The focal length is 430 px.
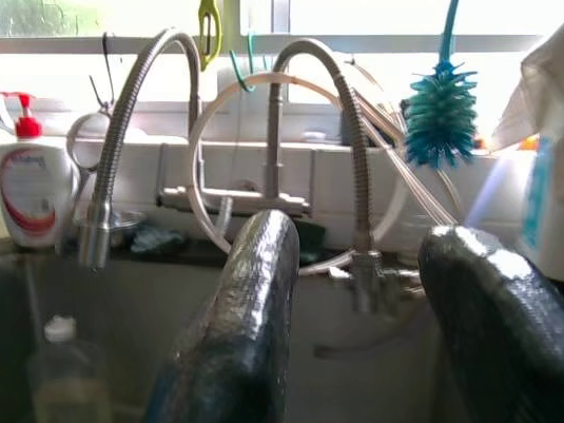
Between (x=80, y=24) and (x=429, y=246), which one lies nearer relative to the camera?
(x=429, y=246)

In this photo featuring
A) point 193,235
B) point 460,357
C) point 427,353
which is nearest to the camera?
point 460,357

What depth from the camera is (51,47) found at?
0.579 m

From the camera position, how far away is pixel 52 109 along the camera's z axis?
22.39 inches

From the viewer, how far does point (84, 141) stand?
56.8cm

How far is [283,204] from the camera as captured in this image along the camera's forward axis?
49.5cm

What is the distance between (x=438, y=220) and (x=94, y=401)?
464 millimetres

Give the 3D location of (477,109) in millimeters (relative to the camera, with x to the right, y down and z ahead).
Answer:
(161, -84, 341)

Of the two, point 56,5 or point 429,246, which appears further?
point 56,5

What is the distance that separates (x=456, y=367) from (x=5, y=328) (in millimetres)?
610

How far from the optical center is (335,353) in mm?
510

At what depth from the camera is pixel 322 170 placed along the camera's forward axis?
51.2 cm

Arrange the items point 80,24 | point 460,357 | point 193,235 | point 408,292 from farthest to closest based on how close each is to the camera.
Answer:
1. point 80,24
2. point 193,235
3. point 408,292
4. point 460,357

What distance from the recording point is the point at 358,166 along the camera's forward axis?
357 millimetres

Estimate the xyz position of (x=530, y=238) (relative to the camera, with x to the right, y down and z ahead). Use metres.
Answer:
(0.248, 0.027, 0.406)

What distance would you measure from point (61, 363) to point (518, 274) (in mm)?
562

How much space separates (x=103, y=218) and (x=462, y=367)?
32.7cm

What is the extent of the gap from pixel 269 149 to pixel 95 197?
20.3 cm

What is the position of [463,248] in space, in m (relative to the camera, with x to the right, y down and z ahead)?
(0.035, 0.007, 0.080)

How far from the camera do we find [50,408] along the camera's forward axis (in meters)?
0.521

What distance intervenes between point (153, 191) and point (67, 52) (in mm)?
219

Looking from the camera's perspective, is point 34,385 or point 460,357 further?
point 34,385

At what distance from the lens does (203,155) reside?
1.767 ft
